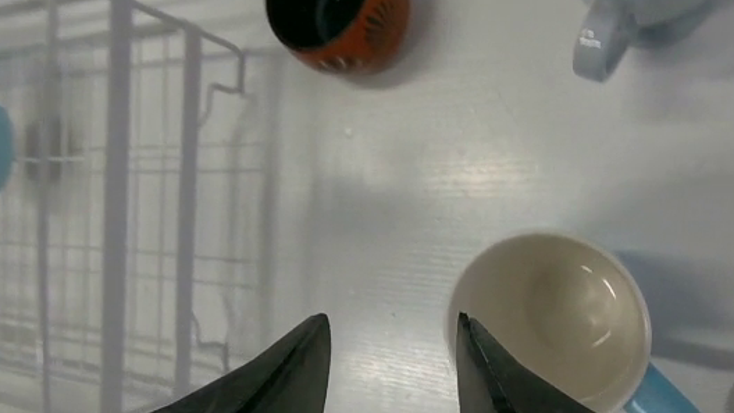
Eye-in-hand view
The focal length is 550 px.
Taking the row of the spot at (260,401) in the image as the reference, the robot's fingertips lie above it.
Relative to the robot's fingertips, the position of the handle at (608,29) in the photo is higher.
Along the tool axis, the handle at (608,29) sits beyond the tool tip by 0.14 meters.
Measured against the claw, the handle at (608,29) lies right.
